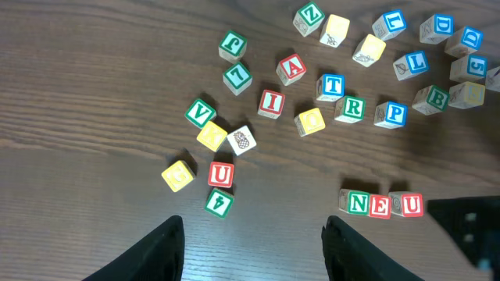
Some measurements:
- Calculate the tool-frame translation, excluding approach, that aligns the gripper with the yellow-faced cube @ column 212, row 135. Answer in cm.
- left 5.1 centimetres and down 6.8 centimetres
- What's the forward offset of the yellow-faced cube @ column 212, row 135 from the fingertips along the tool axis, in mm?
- 230 millimetres
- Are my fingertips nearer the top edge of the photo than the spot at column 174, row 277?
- yes
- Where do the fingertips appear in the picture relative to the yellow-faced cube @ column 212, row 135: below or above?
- below
